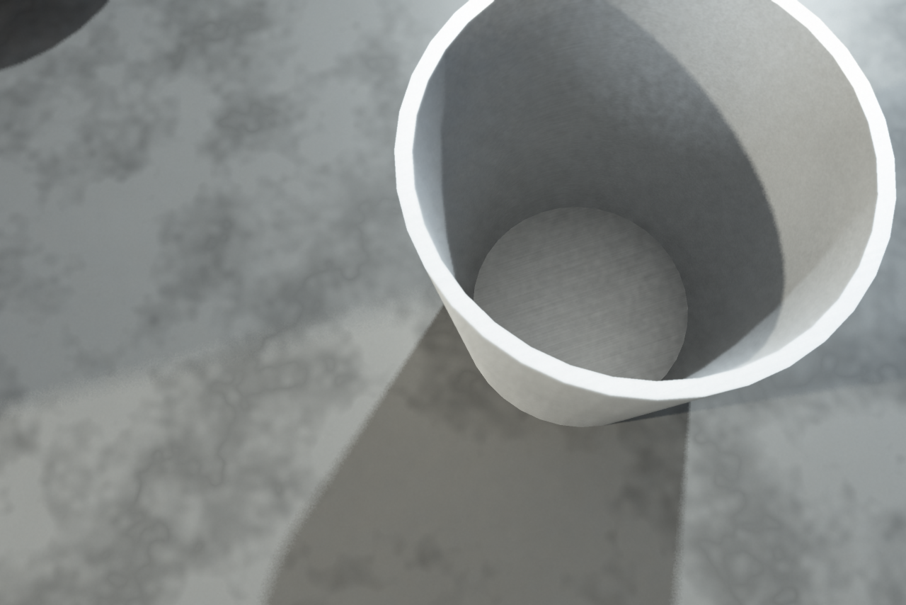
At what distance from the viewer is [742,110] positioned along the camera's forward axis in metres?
0.206

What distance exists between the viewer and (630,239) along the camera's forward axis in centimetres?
25.9

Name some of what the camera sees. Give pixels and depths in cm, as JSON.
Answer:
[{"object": "cup", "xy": [641, 195], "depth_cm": 24.9}]

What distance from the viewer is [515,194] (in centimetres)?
24.6

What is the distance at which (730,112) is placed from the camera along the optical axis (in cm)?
20.9

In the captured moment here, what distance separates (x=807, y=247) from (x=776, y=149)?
23mm

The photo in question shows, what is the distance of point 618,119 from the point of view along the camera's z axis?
0.227 m

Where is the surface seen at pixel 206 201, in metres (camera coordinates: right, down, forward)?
(-0.066, -0.027, 0.265)

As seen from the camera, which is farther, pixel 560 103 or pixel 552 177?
pixel 552 177

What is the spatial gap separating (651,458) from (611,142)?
0.254ft

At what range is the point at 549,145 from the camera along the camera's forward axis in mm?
234

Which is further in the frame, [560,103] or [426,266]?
[560,103]

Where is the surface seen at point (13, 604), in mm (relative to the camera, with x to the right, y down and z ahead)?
(-103, 70, 233)

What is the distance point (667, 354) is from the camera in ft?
0.817

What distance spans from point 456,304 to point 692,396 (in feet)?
0.133

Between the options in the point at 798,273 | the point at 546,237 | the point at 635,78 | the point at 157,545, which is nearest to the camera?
the point at 798,273

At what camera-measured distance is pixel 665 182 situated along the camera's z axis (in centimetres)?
24.0

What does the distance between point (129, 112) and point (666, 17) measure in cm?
15.2
